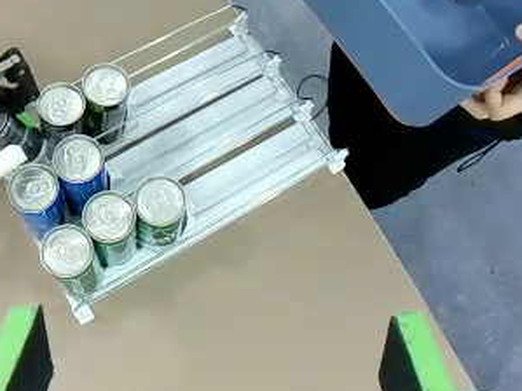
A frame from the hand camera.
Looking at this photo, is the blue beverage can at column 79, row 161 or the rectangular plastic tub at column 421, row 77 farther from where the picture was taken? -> The blue beverage can
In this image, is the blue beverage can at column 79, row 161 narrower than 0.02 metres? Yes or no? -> No
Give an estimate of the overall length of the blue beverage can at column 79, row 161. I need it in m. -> About 0.064 metres
